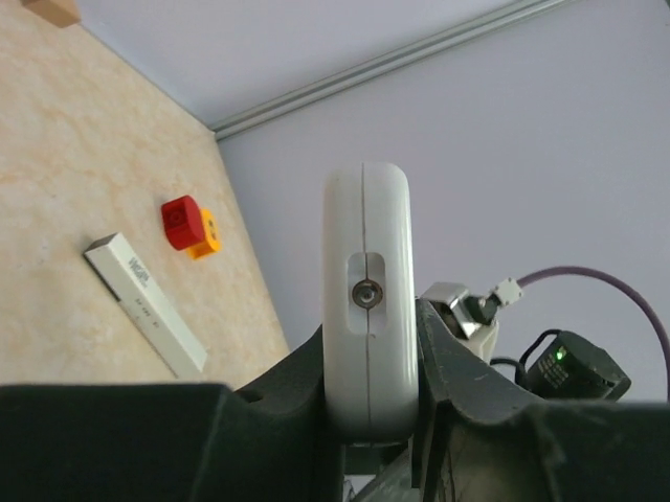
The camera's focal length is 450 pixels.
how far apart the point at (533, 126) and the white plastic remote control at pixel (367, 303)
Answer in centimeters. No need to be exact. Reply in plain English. Best guess: 89 centimetres.
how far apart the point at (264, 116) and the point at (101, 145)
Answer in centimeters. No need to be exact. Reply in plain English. Best guess: 47 centimetres.
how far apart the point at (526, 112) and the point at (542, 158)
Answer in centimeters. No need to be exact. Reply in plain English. Best guess: 10 centimetres.
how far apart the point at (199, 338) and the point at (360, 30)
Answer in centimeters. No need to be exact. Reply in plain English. Best guess: 59 centimetres.
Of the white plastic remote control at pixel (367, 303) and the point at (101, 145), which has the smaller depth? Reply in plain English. The white plastic remote control at pixel (367, 303) is the nearer one.
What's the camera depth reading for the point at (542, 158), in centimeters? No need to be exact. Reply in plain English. About 83 centimetres.
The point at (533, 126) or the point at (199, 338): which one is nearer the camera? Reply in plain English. Pretty sure it's the point at (199, 338).
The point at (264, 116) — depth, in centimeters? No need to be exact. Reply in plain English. Depth: 93 centimetres.
